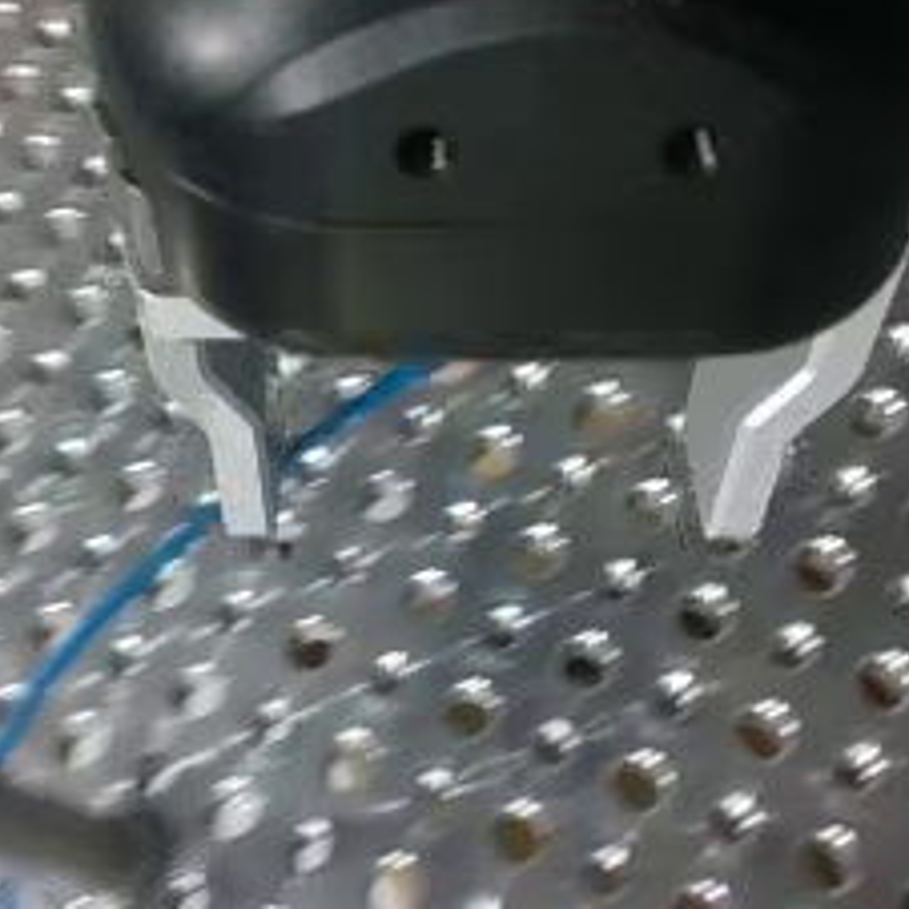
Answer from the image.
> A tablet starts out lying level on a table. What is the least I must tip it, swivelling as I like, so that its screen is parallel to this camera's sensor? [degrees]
25
